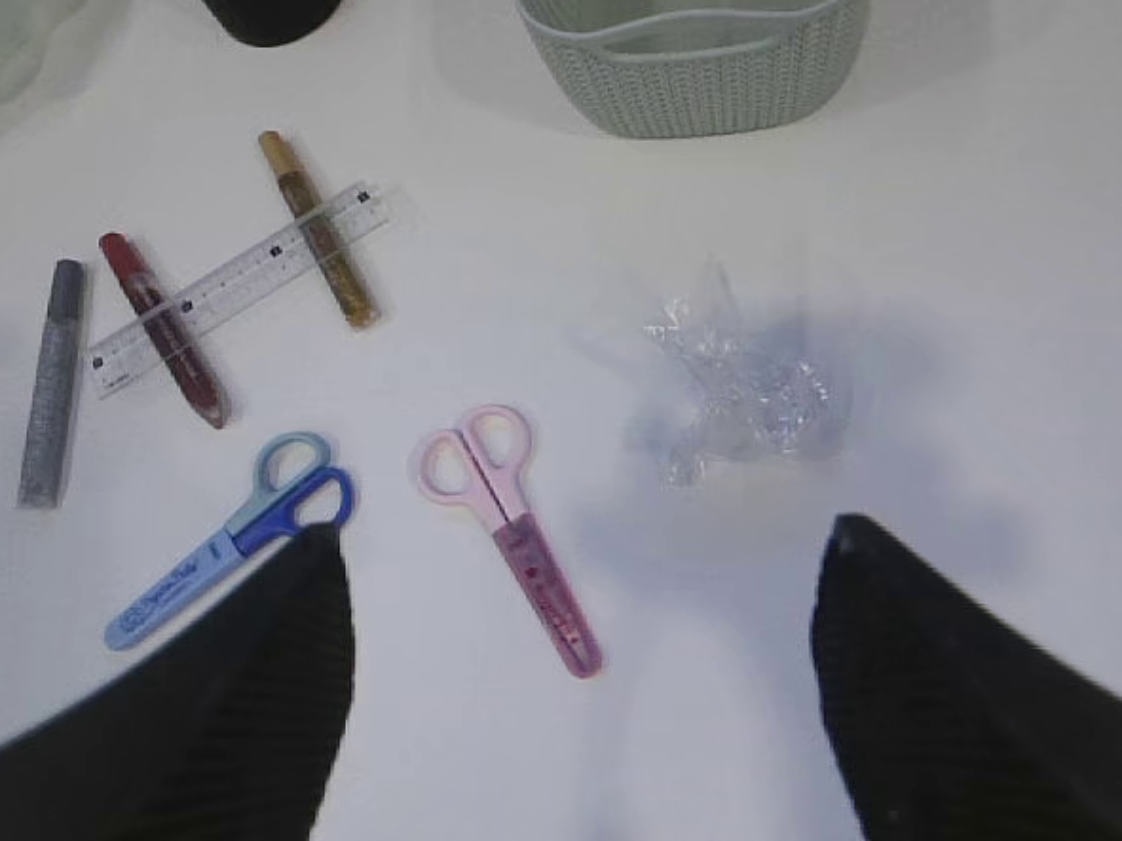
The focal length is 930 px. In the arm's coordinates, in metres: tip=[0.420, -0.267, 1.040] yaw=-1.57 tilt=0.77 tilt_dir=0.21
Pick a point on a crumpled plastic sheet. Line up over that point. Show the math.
Crumpled plastic sheet: at (745, 395)
Going straight down, the gripper lands at: (696, 618)
Gap right in the picture ≈ 0.025 m
Gap up in the picture ≈ 0.090 m
Picture right, in the arm's axes = (cos(yaw), sin(yaw)) = (cos(-1.57), sin(-1.57)) = (0.001, -1.000)
Picture up, in the arm's axes = (-sin(yaw), cos(yaw)) = (1.000, 0.001)
Move = gap right × picture right + gap up × picture up = 0.025 × (0.001, -1.000) + 0.090 × (1.000, 0.001) = (0.090, -0.025) m
Target = tip + move = (0.420, -0.267) + (0.090, -0.025) = (0.510, -0.292) m
Length of the move = √(0.090² + (-0.025)²) = 0.093 m
Lined up to begin with (within 0.02 m)? 0.093 ≥ 0.02, so no
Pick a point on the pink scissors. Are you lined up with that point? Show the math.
Pink scissors: at (517, 530)
Going straight down, the gripper lands at: (696, 618)
Gap right in the picture ≈ -0.073 m
Gap up in the picture ≈ 0.036 m
Picture right, in the arm's axes = (cos(yaw), sin(yaw)) = (cos(-1.57), sin(-1.57)) = (0.001, -1.000)
Picture up, in the arm's axes = (-sin(yaw), cos(yaw)) = (1.000, 0.001)
Move = gap right × picture right + gap up × picture up = -0.073 × (0.001, -1.000) + 0.036 × (1.000, 0.001) = (0.036, 0.073) m
Target = tip + move = (0.420, -0.267) + (0.036, 0.073) = (0.456, -0.194) m
Length of the move = √(0.036² + 0.073²) = 0.081 m
Lined up (within 0.02 m)? 0.081 ≥ 0.02, so no
